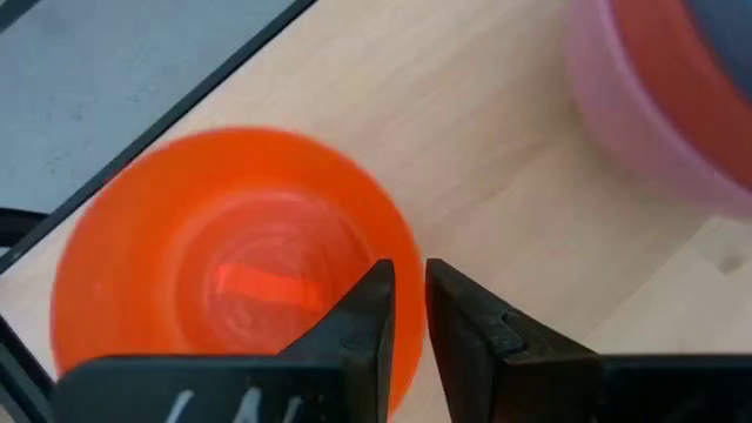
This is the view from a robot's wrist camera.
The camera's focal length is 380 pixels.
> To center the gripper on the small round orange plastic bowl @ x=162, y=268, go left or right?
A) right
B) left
B
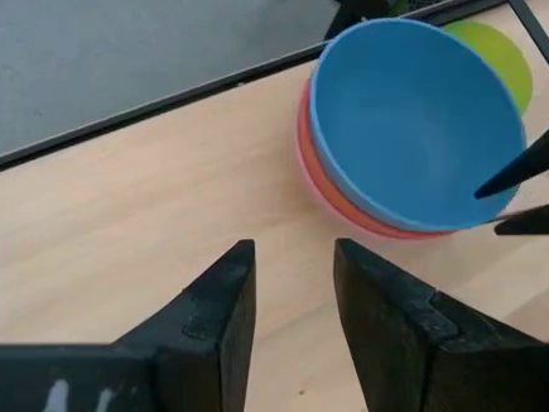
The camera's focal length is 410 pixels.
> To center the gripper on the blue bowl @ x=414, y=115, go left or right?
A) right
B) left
A
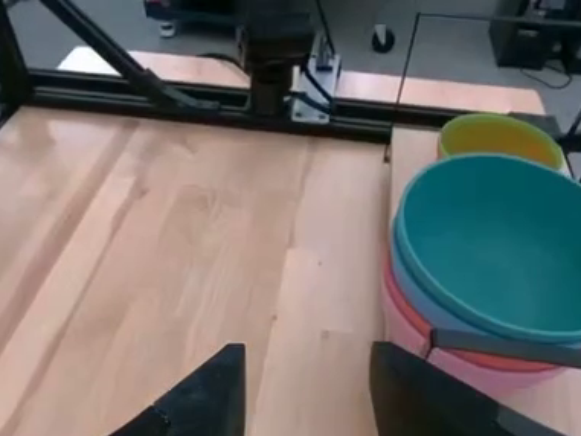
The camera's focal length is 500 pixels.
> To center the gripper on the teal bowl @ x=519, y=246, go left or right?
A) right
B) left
A
